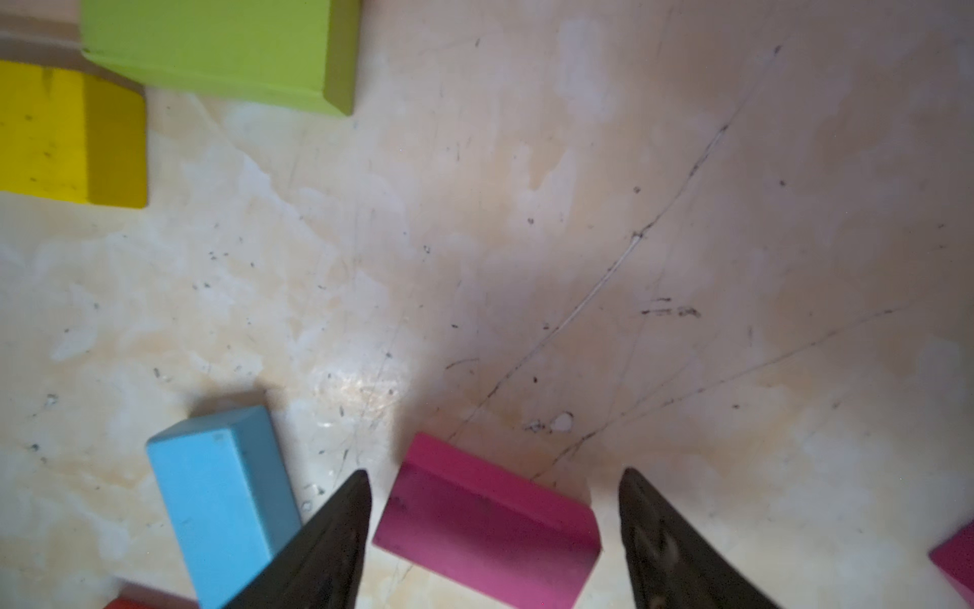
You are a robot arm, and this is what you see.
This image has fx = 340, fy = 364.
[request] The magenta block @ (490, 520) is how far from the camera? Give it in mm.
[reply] 95 millimeters.
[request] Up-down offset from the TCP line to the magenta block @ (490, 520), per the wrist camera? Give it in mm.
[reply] 6 millimeters down.
